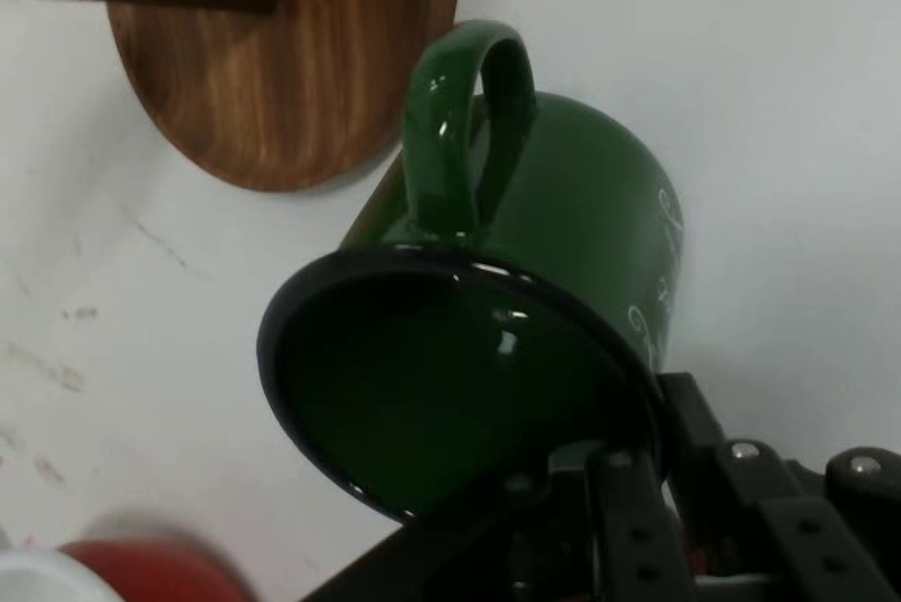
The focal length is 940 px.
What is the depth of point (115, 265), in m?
0.399
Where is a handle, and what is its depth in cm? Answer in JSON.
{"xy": [443, 213], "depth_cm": 16.2}
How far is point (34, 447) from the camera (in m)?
0.458
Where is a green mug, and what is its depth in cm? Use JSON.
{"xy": [491, 257], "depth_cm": 16.0}
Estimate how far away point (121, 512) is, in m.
0.433
